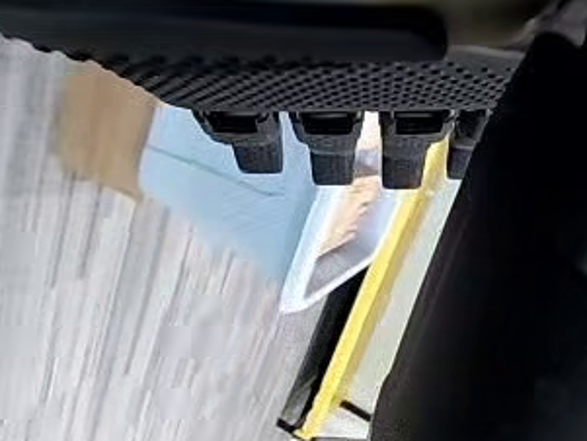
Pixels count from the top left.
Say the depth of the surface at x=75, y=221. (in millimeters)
It's about 1073 mm away.
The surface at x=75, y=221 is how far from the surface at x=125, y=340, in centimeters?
My estimate is 42 cm.
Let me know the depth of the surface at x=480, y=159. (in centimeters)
About 7 cm.
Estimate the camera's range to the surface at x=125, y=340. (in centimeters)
Maybe 140 cm.
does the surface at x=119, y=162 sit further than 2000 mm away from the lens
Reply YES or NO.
NO
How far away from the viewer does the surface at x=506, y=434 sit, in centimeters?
Maybe 6 cm.
